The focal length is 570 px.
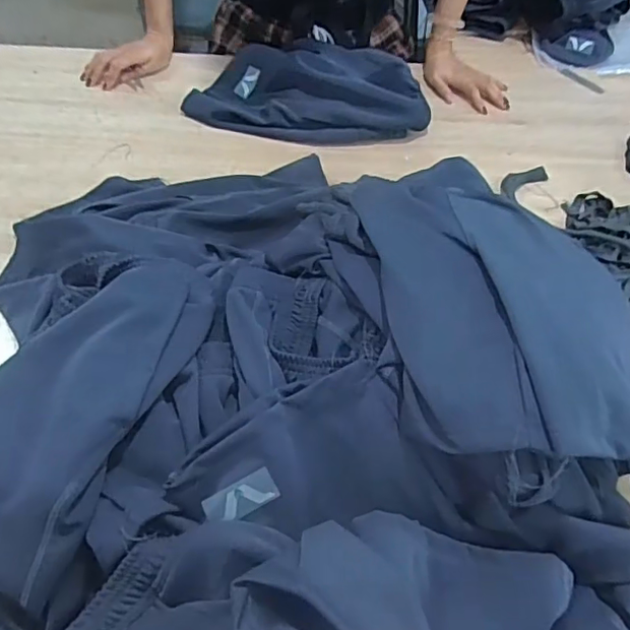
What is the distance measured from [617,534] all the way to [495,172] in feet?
1.88

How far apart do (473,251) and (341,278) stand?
0.12 m

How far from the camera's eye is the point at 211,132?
0.89 m

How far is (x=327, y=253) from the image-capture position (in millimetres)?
569

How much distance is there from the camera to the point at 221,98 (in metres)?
0.92

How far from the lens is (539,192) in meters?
0.85

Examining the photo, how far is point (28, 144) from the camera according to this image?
0.85 meters

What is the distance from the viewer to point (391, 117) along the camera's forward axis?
2.900 feet

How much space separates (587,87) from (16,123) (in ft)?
3.22

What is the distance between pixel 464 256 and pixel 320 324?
0.463 ft

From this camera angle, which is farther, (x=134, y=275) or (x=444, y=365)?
(x=134, y=275)

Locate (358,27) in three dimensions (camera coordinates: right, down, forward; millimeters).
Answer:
(76, -506, 1007)

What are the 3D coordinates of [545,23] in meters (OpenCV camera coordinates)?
(0.472, -0.597, 1.172)

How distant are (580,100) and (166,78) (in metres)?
0.72

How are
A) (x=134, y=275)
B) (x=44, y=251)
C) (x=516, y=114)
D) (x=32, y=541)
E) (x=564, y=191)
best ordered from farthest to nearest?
(x=516, y=114), (x=564, y=191), (x=44, y=251), (x=134, y=275), (x=32, y=541)

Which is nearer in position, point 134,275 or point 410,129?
point 134,275

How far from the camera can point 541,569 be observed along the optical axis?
424mm

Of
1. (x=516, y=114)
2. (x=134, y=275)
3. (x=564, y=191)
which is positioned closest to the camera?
(x=134, y=275)

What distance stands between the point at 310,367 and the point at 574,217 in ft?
1.67

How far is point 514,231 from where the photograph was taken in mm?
531

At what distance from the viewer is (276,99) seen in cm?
90.3

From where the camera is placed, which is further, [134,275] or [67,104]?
[67,104]

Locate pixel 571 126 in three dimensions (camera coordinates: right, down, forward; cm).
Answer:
(42.5, -31.2, 94.6)
